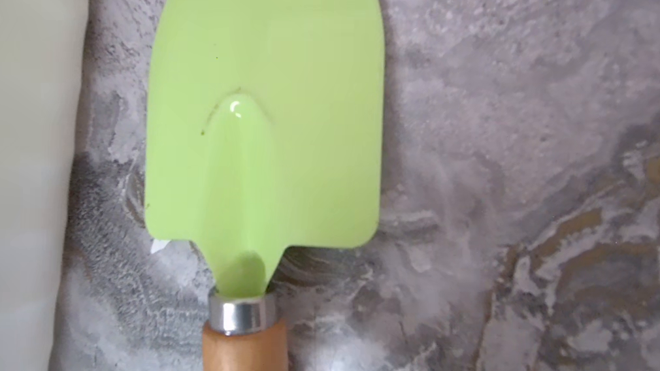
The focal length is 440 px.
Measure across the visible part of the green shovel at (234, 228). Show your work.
Real span ≈ 6.6 cm
Edge pixels: (147, 226), (372, 233)
Span in the image = sqrt((372 - 147)^2 + (233 - 226)^2) = 225 px
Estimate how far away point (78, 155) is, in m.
0.157
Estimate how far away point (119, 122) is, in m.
0.148
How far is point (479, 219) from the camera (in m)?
0.107
